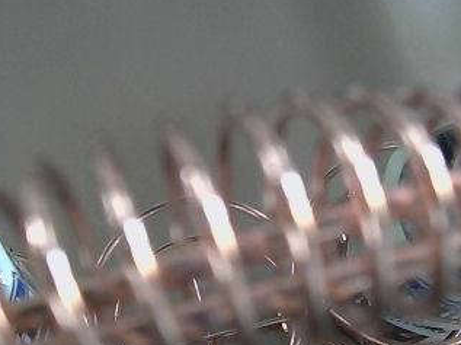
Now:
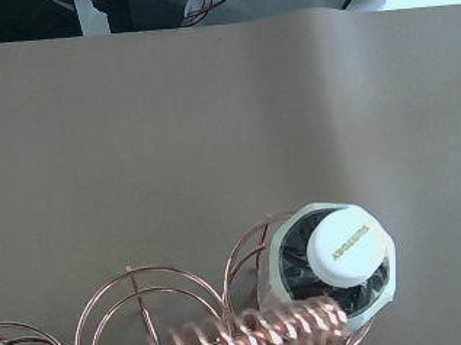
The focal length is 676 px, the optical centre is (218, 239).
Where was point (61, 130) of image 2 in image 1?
[64, 73]
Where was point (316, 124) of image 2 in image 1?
[377, 40]
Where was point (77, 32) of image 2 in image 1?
out of view
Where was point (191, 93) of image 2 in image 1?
[219, 17]
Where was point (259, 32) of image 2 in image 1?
out of view
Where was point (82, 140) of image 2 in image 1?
[89, 83]
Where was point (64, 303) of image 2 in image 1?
hidden
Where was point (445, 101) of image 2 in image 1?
out of view
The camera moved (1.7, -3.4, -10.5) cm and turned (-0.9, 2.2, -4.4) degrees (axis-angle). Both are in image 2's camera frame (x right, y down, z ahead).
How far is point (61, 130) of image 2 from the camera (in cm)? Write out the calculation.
Same point in image 1: (64, 73)
Lens distortion: small
Without the rotation = (64, 73) rotated by (0.9, -2.2, 4.4) degrees = (50, 48)
Disparity in y = 48 − 130 = -82 px
Pixels from centre = 48 − 239 = -191 px
Depth = (focal length × move down − pixels from centre × move ahead) / disparity = (676 × (-3.4) − (-191) × (-10.5)) / (-82) = (-2298.4 − 2005.5) / (-82) = -4303.9 / (-82) = 52.5 cm
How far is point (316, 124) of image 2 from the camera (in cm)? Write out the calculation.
Same point in image 1: (377, 40)
Lens distortion: small
Without the rotation = (377, 40) rotated by (0.9, -2.2, 4.4) degrees = (366, 42)
Disparity in y = 42 − 124 = -82 px
Pixels from centre = 42 − 239 = -197 px
Depth = (focal length × move down − pixels from centre × move ahead) / disparity = (676 × (-3.4) − (-197) × (-10.5)) / (-82) = (-2298.4 − 2068.5) / (-82) = -4366.9 / (-82) = 53.3 cm
